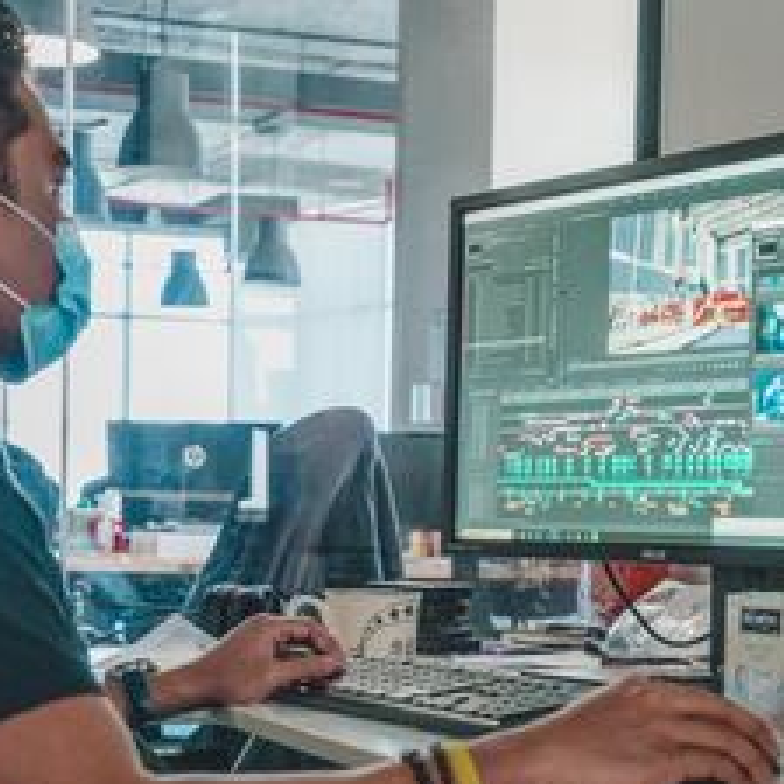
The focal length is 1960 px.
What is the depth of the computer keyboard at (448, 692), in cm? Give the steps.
Endpoints: (300, 690), (567, 705)
Real span ≈ 22.4 cm
Span in the image = √((567 − 300)² + (705 − 690)²) = 267 px
Distance from the camera = focal length × real span ÷ span in the image = 1960 × 22.4 ÷ 267 = 164.4 cm
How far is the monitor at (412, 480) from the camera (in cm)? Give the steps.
Endpoints: (411, 428), (415, 530)
Real span ≈ 28.3 cm
Span in the image = √((415 − 411)² + (530 − 428)²) = 102 px
Distance from the camera = focal length × real span ÷ span in the image = 1960 × 28.3 ÷ 102 = 543.8 cm
